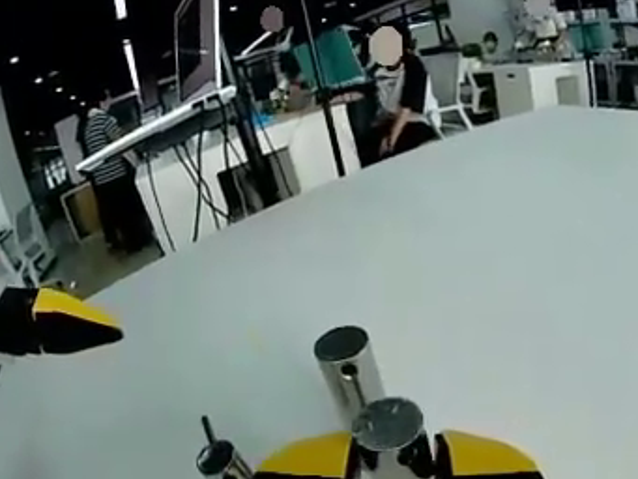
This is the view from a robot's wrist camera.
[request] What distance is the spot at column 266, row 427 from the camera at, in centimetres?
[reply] 19.0 centimetres from the camera.
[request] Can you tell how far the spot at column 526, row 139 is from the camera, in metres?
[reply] The depth is 0.566 metres.
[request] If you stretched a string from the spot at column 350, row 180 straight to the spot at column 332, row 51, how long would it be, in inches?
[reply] About 52.9 inches, straight-line.
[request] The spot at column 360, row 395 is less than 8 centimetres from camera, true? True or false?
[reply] False.
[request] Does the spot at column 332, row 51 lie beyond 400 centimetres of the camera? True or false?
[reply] False.
